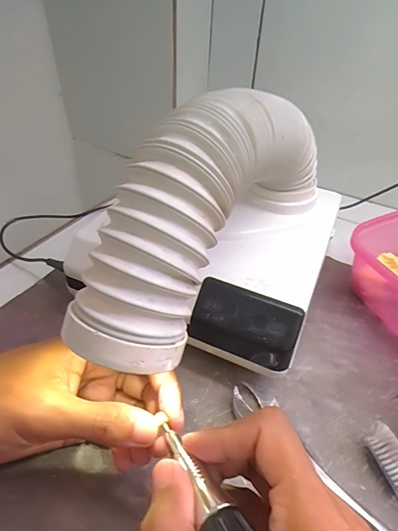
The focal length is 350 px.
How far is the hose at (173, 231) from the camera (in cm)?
21.3
